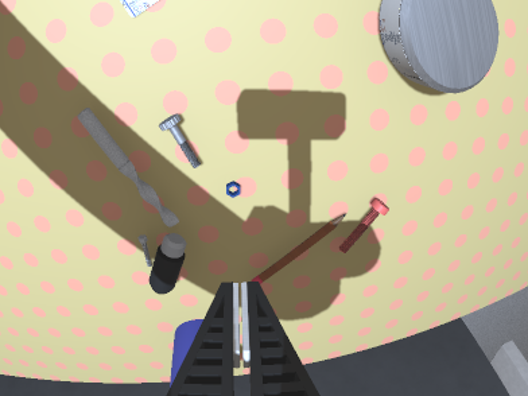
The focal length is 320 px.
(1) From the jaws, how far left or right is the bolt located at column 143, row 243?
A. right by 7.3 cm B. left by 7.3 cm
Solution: B
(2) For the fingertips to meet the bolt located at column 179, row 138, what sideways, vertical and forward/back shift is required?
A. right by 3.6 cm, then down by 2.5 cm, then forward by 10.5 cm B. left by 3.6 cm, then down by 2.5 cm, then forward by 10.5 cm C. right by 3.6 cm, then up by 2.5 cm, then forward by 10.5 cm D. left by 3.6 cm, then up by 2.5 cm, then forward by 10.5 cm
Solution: D
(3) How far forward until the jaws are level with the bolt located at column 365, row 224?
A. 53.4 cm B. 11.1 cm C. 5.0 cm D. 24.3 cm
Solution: B
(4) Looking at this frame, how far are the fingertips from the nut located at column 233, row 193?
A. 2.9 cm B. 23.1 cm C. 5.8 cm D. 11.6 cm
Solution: D
